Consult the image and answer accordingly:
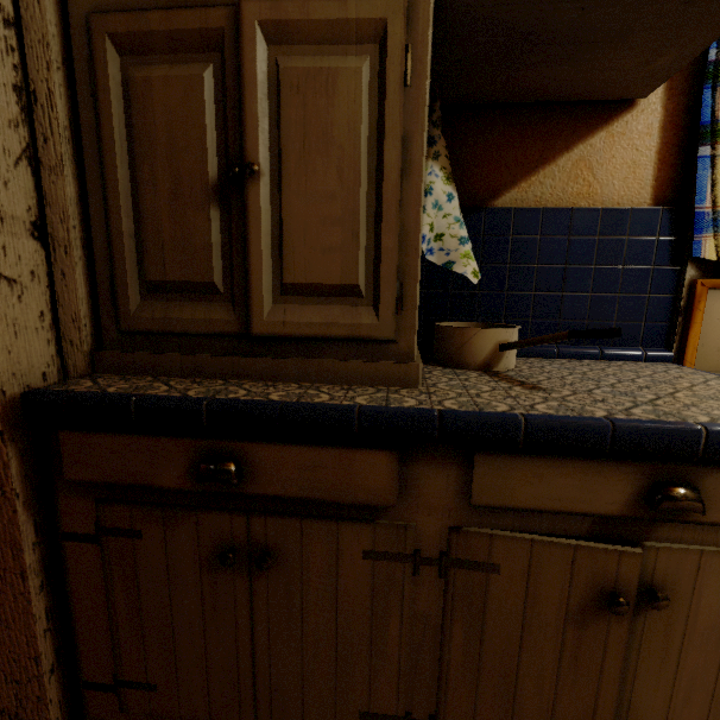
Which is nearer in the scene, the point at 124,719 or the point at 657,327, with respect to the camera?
the point at 124,719

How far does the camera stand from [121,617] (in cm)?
76

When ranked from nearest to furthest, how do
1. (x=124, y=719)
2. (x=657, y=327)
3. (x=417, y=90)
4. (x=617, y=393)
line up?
(x=417, y=90) < (x=617, y=393) < (x=124, y=719) < (x=657, y=327)

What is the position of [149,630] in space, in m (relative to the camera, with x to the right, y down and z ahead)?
(-0.43, 0.55, 0.76)

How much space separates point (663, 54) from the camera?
86 cm

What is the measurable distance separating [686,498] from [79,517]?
1.06 meters

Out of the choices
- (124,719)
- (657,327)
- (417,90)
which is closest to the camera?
(417,90)

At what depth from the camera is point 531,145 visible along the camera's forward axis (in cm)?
113

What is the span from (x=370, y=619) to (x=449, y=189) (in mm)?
945

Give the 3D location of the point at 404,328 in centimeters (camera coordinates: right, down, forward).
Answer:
(9, -6, 76)

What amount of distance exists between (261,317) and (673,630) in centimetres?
92

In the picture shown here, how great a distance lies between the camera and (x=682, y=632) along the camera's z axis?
63 centimetres

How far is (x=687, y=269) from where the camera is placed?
3.58 feet

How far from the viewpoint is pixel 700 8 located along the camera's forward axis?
28.7 inches

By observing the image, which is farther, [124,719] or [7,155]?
[124,719]

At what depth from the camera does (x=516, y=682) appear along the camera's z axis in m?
0.68

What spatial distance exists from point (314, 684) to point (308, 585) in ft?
0.73

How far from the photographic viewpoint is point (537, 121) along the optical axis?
1.12 m

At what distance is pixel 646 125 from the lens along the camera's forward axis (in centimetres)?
109

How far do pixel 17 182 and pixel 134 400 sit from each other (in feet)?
1.54

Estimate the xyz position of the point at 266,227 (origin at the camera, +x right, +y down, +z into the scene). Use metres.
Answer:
(-0.18, -0.26, 0.74)

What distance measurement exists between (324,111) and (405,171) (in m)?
0.18

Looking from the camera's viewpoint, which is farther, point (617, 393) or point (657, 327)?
point (657, 327)
